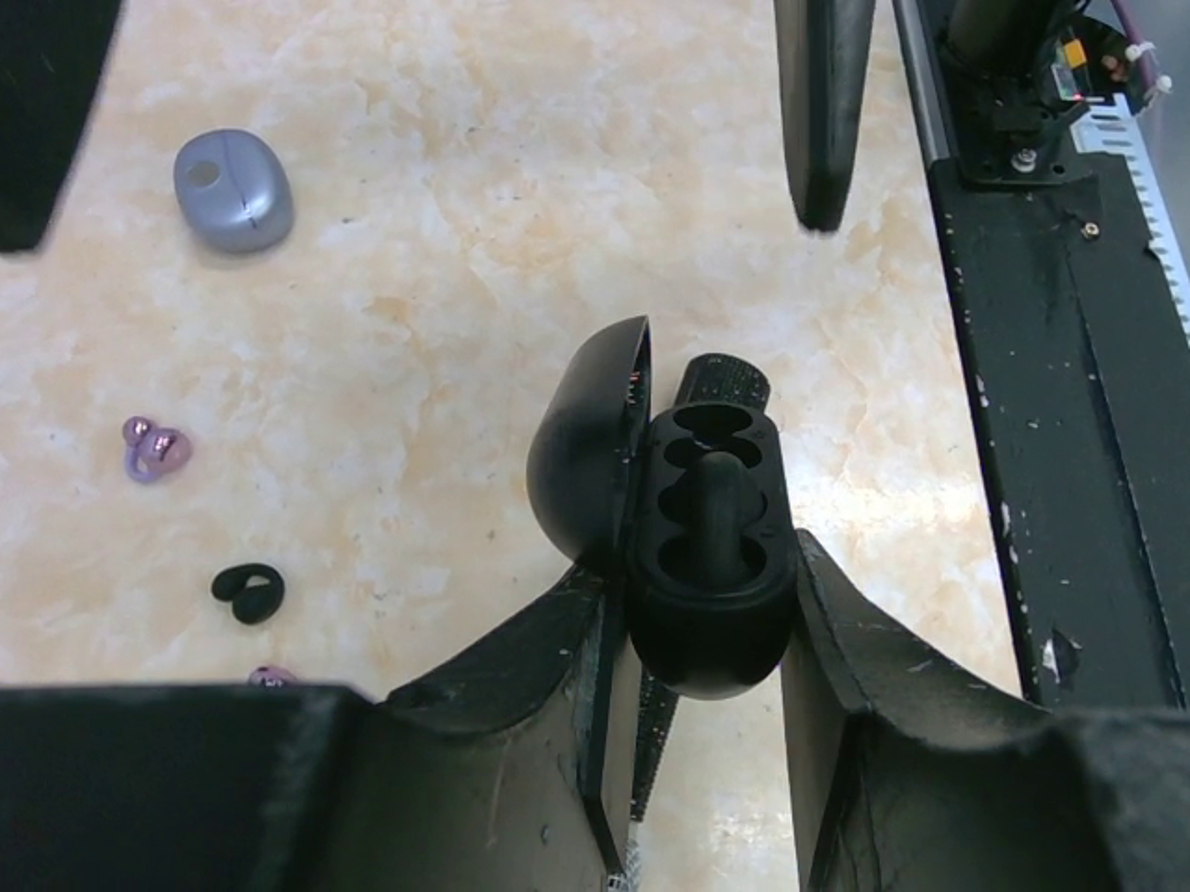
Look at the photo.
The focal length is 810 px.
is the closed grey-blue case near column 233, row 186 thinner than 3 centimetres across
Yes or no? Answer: no
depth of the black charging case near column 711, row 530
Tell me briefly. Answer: Roughly 10.7 centimetres.
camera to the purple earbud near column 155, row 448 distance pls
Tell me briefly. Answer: It's roughly 32.9 centimetres from the lens.
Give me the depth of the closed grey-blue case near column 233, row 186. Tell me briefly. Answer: Around 36.9 centimetres.
